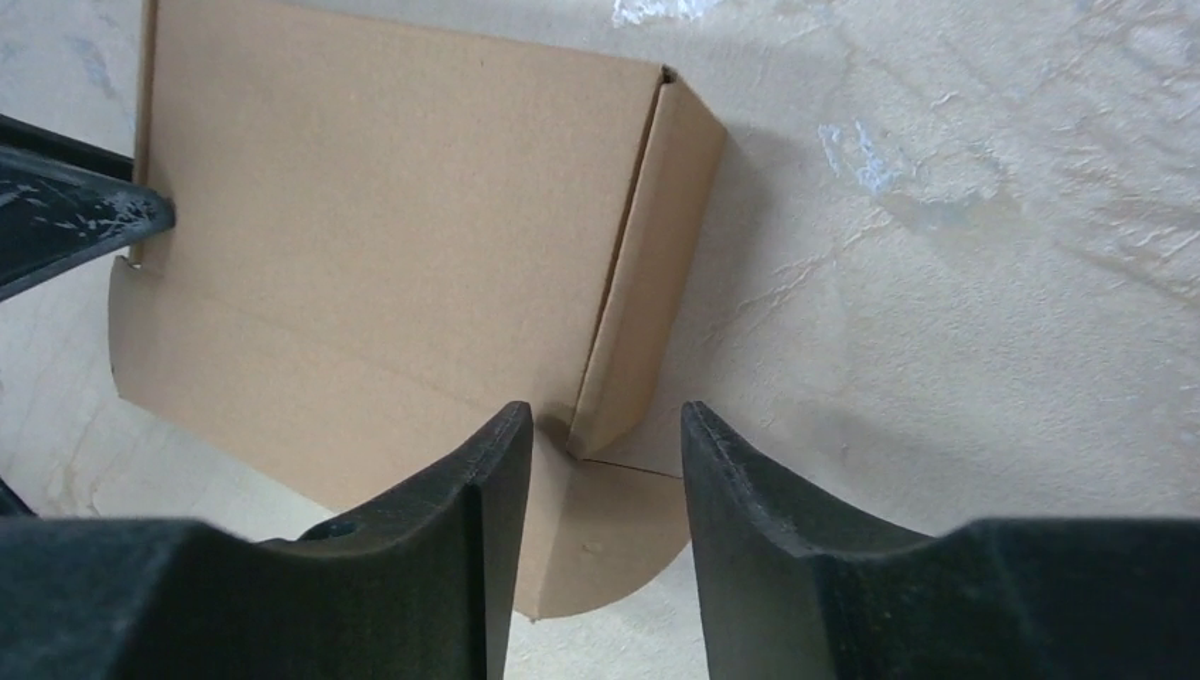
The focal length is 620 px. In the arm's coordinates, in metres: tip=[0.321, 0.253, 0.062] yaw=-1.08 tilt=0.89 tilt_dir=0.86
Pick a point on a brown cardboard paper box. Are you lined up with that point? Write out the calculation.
Brown cardboard paper box: at (435, 184)
Where the gripper would land if lowered straight down: (612, 409)
Error right in the image ≈ -0.047 m
Error up in the image ≈ 0.057 m
Image right, in the arm's axes = (cos(yaw), sin(yaw)) = (cos(-1.08), sin(-1.08)) = (0.471, -0.882)
Image up, in the arm's axes = (-sin(yaw), cos(yaw)) = (0.882, 0.471)
Move = error right × image right + error up × image up = -0.047 × (0.471, -0.882) + 0.057 × (0.882, 0.471) = (0.028, 0.068) m
Target = tip + move = (0.321, 0.253) + (0.028, 0.068) = (0.349, 0.321) m
Distance to move = √(0.028² + 0.068²) = 0.074 m
Lined up (within 0.02 m)? 0.074 ≥ 0.02, so no
